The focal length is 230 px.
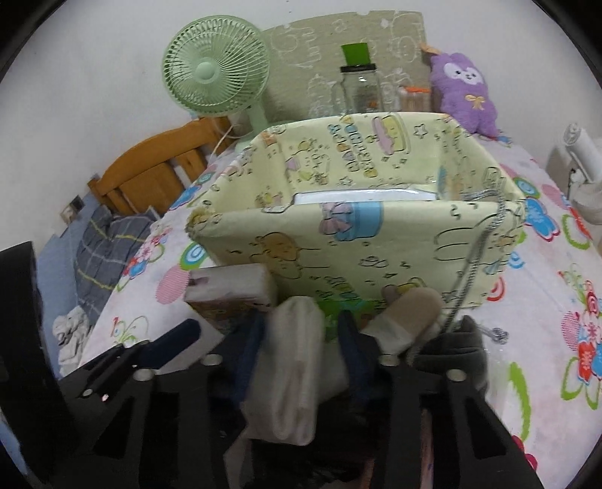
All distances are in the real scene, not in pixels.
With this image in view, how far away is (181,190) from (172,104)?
1.119ft

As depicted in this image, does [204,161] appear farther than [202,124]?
Yes

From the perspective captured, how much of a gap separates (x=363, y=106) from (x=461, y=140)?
0.291m

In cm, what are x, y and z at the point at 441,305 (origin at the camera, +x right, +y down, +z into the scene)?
(8.4, 2.8, 11.7)

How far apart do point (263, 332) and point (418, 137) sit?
21.5 centimetres

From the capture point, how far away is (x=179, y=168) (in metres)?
0.718

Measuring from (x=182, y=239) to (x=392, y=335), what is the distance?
301mm

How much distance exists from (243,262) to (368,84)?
0.398m

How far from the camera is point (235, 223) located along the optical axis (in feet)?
0.376

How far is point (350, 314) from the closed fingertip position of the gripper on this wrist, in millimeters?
30

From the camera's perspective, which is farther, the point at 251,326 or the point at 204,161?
the point at 204,161

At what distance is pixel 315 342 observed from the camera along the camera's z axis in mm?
102

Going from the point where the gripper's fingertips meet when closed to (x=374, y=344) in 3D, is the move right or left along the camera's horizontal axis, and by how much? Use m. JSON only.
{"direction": "right", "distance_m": 0.030}

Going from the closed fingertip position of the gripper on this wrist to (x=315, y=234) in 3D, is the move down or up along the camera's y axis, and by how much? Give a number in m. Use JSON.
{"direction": "up", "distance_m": 0.048}

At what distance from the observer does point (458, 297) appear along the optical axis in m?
0.128

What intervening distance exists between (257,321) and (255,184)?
0.133m

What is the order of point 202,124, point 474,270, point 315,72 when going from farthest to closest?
point 202,124 > point 315,72 > point 474,270

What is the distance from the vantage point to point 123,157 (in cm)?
67.1

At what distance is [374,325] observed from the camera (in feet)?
0.395

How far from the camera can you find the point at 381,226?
97mm

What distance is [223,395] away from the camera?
63 millimetres

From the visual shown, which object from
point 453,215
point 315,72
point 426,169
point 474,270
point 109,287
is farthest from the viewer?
point 109,287

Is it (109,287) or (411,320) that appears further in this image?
(109,287)

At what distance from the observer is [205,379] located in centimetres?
6.5

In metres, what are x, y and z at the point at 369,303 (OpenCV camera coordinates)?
(0.048, 0.031, 0.152)

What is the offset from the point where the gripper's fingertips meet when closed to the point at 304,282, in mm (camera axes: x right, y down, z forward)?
(2, -21, 17)

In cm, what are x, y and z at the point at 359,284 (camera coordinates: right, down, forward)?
(3.7, 1.6, 13.7)
